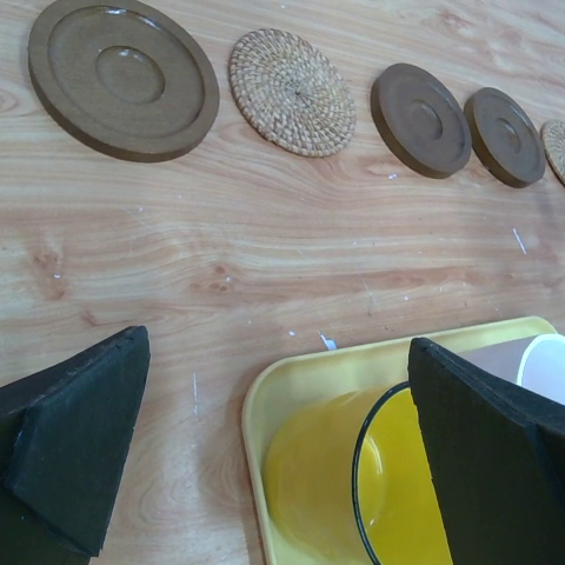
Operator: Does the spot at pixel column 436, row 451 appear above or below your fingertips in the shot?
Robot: The spot at pixel column 436, row 451 appears below the fingertips in the shot.
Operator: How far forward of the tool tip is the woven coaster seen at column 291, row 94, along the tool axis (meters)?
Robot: 0.242 meters in the pointing direction.
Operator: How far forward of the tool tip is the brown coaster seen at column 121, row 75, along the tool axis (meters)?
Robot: 0.187 meters in the pointing direction.
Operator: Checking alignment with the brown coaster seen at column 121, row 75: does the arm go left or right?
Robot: Left, as far as I can tell.
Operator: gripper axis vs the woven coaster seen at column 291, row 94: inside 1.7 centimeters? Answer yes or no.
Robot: No
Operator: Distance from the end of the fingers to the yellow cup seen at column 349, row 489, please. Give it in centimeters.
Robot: My estimate: 7.0 centimeters.
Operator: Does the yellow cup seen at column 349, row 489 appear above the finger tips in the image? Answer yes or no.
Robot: No.
